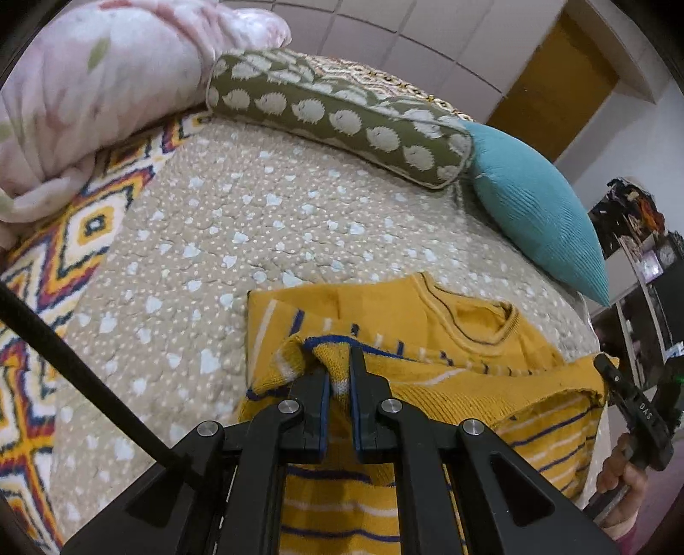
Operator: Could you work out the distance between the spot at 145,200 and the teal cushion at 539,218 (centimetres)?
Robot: 50.6 cm
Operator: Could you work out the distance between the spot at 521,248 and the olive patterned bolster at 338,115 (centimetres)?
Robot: 35.9 cm
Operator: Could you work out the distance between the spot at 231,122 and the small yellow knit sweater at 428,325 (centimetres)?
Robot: 38.5 cm
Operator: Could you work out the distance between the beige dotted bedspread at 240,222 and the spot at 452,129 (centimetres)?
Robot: 29.3 cm
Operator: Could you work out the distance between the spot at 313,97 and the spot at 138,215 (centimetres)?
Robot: 25.5 cm
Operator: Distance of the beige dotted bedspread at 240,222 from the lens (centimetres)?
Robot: 23.6 cm
